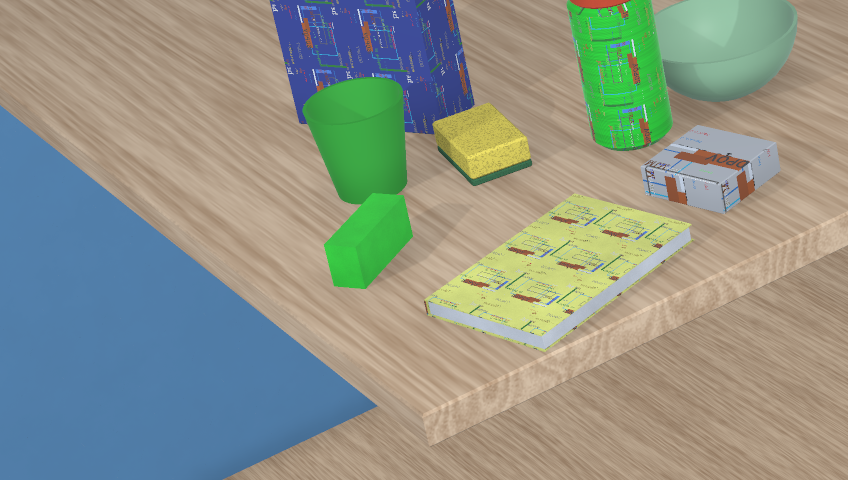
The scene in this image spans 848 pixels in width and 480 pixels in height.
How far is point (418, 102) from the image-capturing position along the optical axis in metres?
2.585

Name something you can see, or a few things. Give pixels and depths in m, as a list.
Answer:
- book (559, 271): 2.308 m
- cup (360, 136): 2.461 m

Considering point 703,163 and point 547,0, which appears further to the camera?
point 547,0

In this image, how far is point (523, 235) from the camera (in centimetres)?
237.0

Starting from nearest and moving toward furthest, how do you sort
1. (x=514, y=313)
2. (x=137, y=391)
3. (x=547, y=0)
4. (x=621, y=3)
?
(x=514, y=313) → (x=621, y=3) → (x=547, y=0) → (x=137, y=391)

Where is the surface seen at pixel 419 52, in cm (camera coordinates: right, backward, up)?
(-0.4, -255.5, 16.3)

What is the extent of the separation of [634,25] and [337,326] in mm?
363

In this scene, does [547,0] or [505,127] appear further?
[547,0]

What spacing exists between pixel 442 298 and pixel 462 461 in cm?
143.7

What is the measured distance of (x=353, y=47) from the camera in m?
2.589

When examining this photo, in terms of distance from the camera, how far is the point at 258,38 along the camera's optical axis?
9.363 ft

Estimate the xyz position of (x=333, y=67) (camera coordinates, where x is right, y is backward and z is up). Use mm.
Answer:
(-81, -2613, 153)

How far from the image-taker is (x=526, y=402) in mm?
3817

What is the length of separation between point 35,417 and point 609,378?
29.52 inches

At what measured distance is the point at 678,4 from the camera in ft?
8.518

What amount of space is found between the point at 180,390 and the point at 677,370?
2.114 ft

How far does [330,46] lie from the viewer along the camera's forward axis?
260.2cm

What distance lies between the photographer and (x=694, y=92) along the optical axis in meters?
2.514
